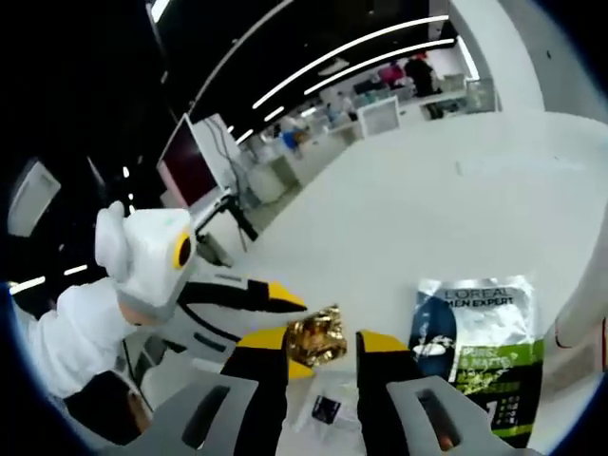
**what depth is the spot at <390, 174> at
Report lengths in metres. Tell me briefly.**
0.406 m, roughly.

**what depth is the spot at <297, 256> at
Report lengths in metres. Tell me briefly.**
0.326 m, roughly.

**what depth is the spot at <287, 75> at
Report lengths in metres. Tell me briefly.**
3.120 m, roughly.

**what depth is the spot at <408, 92> at
Report lengths in metres. Tell me briefly.**
2.572 m, roughly.

**what depth is the spot at <390, 350> at
Report lengths in metres. Tell me briefly.**
0.073 m, roughly.

